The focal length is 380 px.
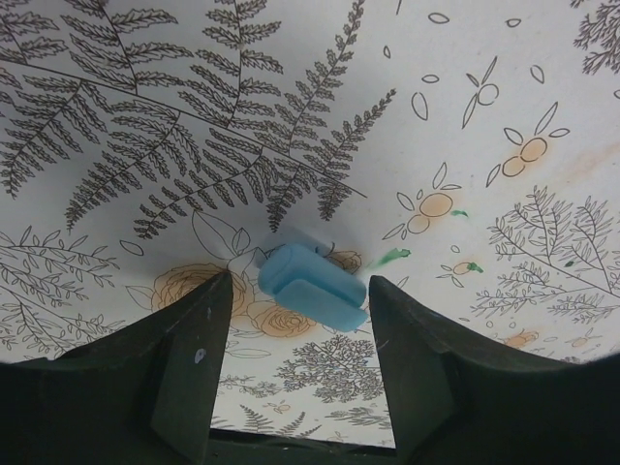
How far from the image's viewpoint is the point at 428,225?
0.478ft

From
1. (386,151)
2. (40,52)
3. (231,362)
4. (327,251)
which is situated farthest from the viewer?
(231,362)

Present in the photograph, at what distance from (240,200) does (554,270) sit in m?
0.152

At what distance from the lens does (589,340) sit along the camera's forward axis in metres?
0.233

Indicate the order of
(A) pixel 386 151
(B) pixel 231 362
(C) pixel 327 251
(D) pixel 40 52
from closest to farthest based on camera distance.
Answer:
(D) pixel 40 52 < (A) pixel 386 151 < (C) pixel 327 251 < (B) pixel 231 362

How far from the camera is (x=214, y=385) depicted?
12.2 cm

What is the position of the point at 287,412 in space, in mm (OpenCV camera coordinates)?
(-10, 111, 238)

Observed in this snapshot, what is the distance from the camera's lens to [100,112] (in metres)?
0.100

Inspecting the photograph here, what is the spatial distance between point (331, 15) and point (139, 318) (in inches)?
5.23

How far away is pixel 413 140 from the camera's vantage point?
120mm

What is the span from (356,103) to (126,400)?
92 mm

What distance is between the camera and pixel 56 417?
5.0cm

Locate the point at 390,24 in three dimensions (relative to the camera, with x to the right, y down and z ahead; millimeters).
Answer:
(23, -54, 96)

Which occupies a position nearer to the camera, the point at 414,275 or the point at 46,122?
the point at 46,122

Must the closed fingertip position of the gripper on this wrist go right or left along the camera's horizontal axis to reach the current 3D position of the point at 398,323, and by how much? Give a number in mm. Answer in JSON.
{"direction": "right", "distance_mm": 27}

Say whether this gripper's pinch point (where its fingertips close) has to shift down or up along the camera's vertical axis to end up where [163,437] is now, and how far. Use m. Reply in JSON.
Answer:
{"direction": "down", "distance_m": 0.024}

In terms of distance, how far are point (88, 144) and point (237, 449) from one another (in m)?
0.246

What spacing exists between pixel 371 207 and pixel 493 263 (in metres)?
0.071

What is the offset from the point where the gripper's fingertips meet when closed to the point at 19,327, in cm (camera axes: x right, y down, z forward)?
(-11.3, 1.9, 0.2)

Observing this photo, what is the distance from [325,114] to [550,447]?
92mm

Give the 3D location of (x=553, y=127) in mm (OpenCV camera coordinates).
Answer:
(83, -36, 124)

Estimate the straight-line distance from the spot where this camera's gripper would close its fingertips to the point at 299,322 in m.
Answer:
0.034

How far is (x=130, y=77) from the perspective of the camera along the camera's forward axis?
9.6 centimetres

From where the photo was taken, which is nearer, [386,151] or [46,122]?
[46,122]

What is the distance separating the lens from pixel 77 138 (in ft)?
0.340

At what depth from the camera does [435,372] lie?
72 mm
